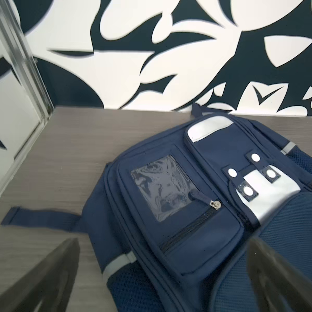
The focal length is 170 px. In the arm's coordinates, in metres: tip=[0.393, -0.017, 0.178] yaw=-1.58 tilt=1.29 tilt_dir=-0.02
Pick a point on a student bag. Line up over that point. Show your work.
Student bag: at (228, 215)
Going straight down, the gripper lands at: (152, 296)
Offset right in the picture ~ 0.096 m
Offset up in the picture ~ 0.077 m
Picture right, in the arm's axes = (cos(yaw), sin(yaw)) = (cos(-1.58), sin(-1.58)) = (-0.009, -1.000)
Picture up, in the arm's axes = (-sin(yaw), cos(yaw)) = (1.000, -0.009)
Move = offset right * picture right + offset up * picture up = 0.096 * (-0.009, -1.000) + 0.077 * (1.000, -0.009) = (0.076, -0.097) m
New position = tip + move = (0.393, -0.017) + (0.076, -0.097) = (0.469, -0.114) m
Length of the move = sqrt(0.076**2 + (-0.097)**2) = 0.123 m
Lined up before moving (within 0.02 m)? 0.123 >= 0.02, so no
